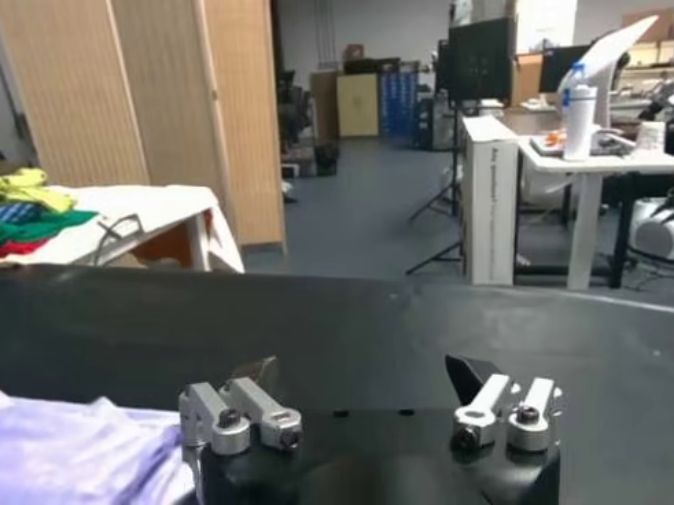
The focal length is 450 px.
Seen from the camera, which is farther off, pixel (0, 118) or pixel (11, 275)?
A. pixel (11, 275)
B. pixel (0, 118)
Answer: B.
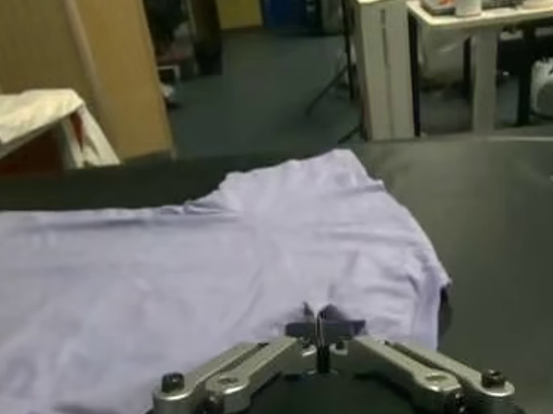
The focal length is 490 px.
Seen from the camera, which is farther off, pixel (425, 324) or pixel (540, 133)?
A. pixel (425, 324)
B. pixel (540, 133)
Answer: B.
